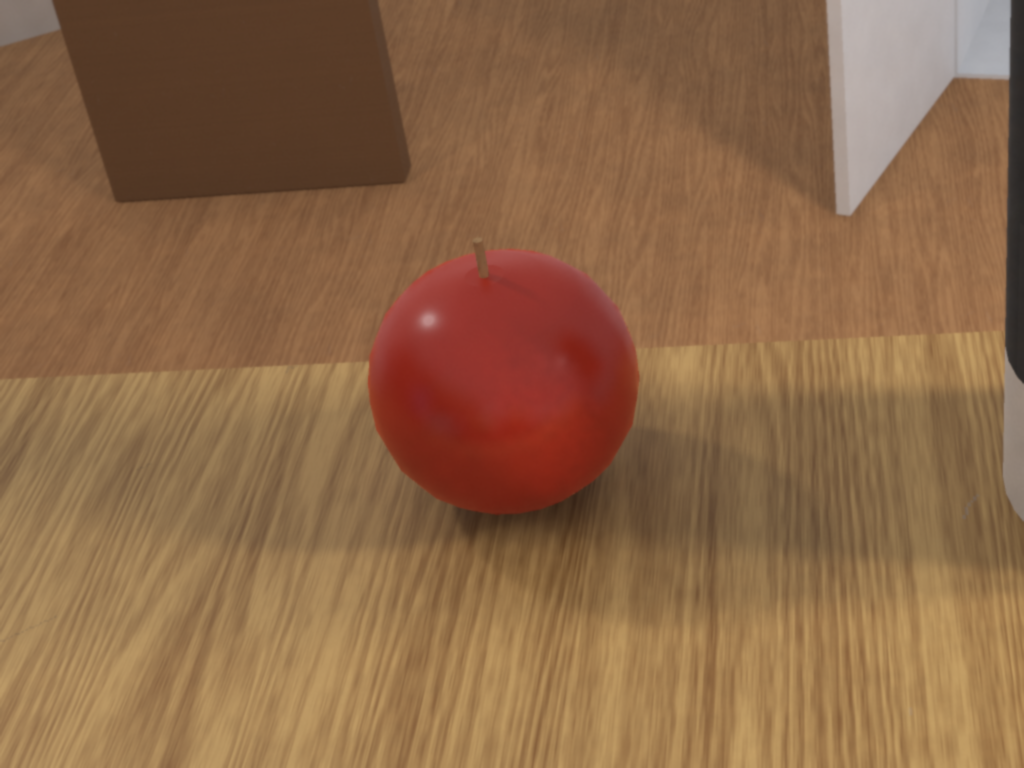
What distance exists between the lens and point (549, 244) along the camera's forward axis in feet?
5.804

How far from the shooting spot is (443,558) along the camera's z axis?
44.2cm

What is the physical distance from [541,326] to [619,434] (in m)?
0.037

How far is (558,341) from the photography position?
1.367 feet

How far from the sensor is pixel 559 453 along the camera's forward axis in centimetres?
42.0

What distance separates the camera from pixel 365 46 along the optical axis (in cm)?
182.8

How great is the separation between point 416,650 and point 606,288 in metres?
1.283

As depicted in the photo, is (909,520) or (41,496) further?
(41,496)

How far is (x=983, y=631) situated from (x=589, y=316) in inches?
4.64

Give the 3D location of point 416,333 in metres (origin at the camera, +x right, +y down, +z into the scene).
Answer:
(-0.023, -0.012, 0.422)

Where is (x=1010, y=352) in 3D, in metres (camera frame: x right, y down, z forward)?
(0.116, -0.007, 0.405)

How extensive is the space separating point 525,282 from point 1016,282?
0.378 ft

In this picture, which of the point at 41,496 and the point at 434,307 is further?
the point at 41,496

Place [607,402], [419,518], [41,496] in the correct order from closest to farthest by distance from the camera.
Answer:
[607,402] → [419,518] → [41,496]

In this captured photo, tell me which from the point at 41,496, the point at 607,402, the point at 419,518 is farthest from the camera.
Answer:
the point at 41,496

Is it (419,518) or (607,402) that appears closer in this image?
(607,402)

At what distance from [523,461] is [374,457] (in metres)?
0.075

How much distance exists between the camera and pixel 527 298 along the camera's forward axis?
0.421m

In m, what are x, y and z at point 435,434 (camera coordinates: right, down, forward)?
(-0.018, 0.012, 0.419)

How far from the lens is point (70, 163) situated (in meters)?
2.092

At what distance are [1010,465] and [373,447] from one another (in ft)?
0.563

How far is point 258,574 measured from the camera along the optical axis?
448 mm

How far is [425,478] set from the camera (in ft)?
1.416
